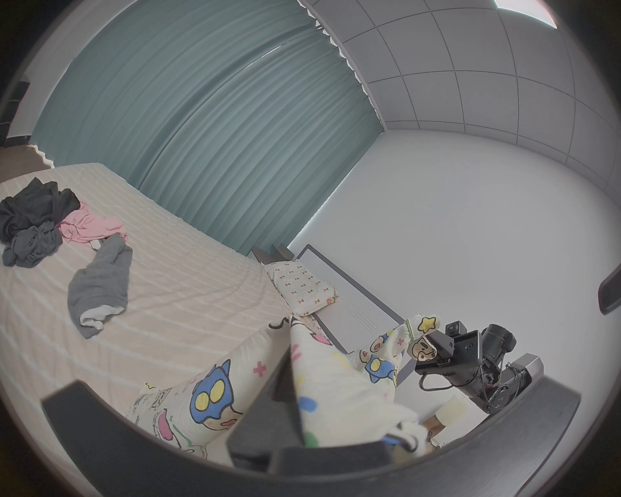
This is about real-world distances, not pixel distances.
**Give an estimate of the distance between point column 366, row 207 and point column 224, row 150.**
57.3 in

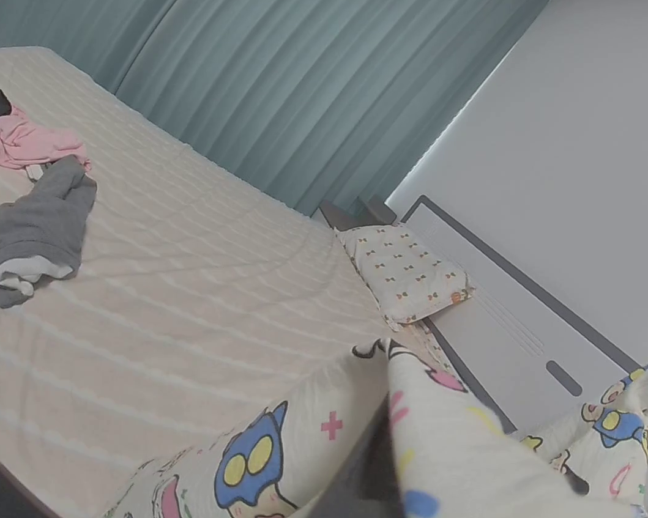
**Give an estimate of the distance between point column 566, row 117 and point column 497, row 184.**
19.3 in

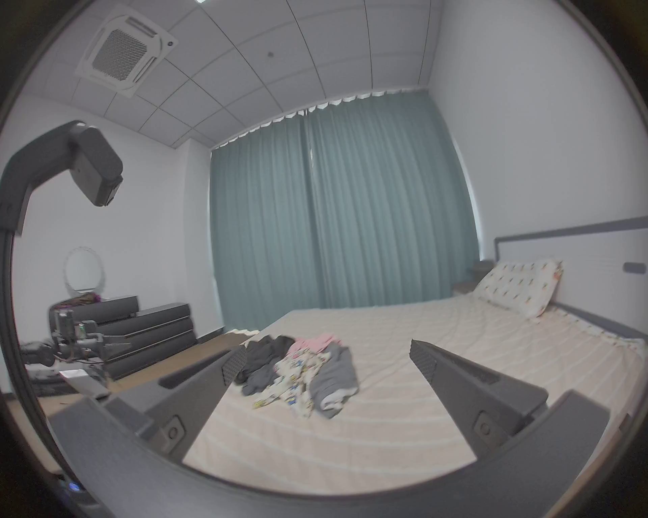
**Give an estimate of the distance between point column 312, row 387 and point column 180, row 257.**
91.2 in

